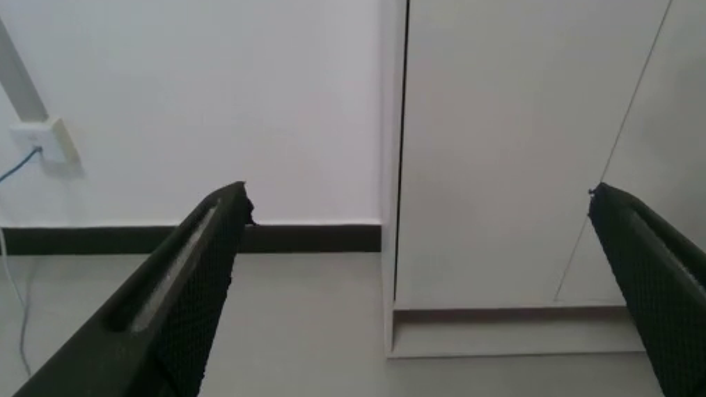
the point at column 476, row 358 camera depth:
69.8 centimetres.
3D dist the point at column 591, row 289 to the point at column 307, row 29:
53.4 centimetres.
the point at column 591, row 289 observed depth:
60.8 centimetres.
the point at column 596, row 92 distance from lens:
42.8 centimetres.
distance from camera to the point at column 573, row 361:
69.2 centimetres.
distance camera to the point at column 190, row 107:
71.5 centimetres.
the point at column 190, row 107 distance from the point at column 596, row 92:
56.3 centimetres.
